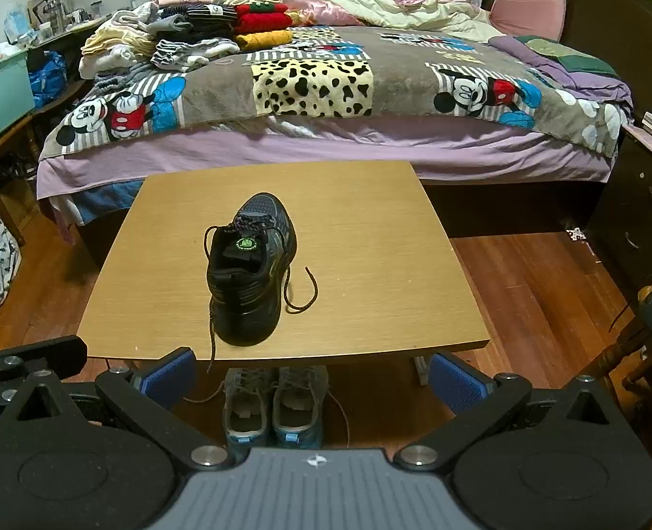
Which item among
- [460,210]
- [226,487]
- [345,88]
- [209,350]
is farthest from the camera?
[460,210]

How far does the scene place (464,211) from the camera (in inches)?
41.43

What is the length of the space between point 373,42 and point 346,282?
89.9cm

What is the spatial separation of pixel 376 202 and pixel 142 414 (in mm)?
664

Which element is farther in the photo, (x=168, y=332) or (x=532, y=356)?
(x=532, y=356)

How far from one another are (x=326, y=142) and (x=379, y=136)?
0.144m

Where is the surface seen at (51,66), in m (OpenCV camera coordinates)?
(-1.281, -0.946, 1.111)

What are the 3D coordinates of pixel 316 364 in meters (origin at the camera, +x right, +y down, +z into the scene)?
(-0.012, 0.132, 0.466)

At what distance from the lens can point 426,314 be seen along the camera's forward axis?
0.506 metres

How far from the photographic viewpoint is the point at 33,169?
114.0 centimetres

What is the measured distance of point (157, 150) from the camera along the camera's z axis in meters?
0.785

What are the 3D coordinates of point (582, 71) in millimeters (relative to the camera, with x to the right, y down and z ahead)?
(885, -659, 853)

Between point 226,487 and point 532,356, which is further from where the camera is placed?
point 532,356

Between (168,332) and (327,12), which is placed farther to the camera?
(327,12)

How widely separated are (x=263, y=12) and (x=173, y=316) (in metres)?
0.942

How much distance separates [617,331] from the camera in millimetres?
819

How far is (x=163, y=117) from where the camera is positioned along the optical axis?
743 millimetres

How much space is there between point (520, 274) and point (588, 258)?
362mm

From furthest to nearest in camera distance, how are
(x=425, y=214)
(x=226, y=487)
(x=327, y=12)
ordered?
(x=327, y=12), (x=425, y=214), (x=226, y=487)

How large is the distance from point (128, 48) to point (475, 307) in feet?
3.221

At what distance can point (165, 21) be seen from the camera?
710 millimetres

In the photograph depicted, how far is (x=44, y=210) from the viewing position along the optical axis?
2.406 feet

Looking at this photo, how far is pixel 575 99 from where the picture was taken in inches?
32.78
